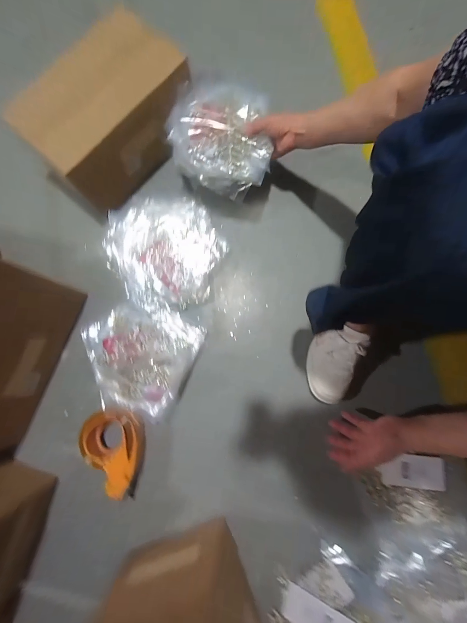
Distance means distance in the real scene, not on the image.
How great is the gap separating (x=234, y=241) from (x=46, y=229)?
0.46 m

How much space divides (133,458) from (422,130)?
62.4cm

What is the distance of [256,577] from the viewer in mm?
521

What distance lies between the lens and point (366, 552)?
0.51 metres

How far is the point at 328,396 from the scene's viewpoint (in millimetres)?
532

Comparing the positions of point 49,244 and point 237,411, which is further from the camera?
point 49,244

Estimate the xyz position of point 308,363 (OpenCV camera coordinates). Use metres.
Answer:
(0.150, 0.104, 0.534)

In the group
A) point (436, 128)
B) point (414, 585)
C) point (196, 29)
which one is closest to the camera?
point (436, 128)

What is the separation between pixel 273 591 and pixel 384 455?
366 mm

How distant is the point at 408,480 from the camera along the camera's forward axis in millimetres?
535

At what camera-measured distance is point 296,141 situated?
50.8cm

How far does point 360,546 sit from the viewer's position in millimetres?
509

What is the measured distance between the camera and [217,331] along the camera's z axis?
1.985 feet

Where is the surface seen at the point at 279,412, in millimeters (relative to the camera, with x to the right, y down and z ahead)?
(100, 220, 582)

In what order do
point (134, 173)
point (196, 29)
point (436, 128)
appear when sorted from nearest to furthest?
point (436, 128), point (134, 173), point (196, 29)

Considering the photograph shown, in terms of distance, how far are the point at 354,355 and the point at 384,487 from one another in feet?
0.90

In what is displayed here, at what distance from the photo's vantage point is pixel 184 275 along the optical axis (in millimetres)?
592

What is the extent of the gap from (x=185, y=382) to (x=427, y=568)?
550mm

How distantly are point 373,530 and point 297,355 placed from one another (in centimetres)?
35.9

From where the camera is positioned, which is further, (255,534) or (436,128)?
(255,534)

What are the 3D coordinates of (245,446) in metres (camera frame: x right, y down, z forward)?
(0.025, 0.281, 0.554)

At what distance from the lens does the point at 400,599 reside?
0.47 m

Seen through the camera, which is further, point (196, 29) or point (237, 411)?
point (196, 29)
